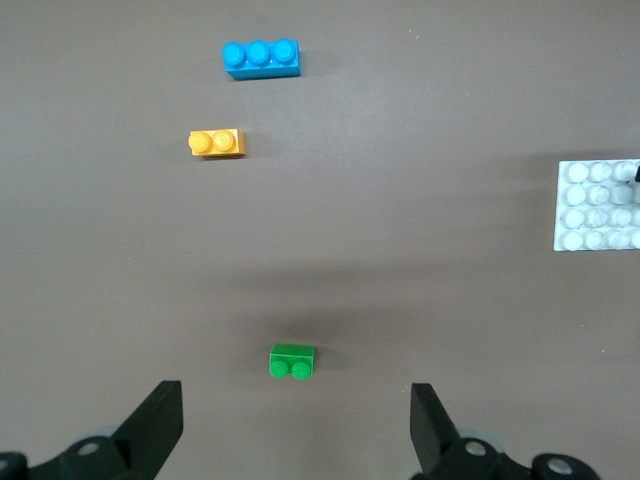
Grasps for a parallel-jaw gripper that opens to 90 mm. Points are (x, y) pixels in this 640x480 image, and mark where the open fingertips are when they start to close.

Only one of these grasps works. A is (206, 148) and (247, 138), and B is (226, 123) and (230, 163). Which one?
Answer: B

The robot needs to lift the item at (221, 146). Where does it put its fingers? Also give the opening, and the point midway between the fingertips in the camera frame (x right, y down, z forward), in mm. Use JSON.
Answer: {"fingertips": [[218, 124], [220, 162]], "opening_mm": 50, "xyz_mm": [-141, -136, 525]}

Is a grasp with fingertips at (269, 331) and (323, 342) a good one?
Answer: No

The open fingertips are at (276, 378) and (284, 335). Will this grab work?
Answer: Yes

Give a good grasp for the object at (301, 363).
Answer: [[286, 382], [300, 335]]

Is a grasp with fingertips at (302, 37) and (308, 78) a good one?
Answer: No

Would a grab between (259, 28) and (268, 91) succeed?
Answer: Yes

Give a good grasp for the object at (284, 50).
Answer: [[261, 38], [264, 80]]

